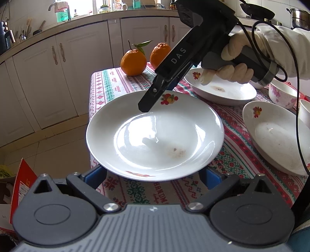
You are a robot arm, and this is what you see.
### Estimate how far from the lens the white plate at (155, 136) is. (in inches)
roughly 8 in

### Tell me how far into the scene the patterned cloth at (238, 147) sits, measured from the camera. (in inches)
roughly 7 in

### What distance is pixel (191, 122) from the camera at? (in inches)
roughly 9 in

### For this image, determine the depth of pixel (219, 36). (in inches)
roughly 6 in

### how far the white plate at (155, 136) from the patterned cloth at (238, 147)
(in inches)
roughly 5 in

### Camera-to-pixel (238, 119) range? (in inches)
roughly 9 in

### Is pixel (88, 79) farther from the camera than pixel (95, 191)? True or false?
true

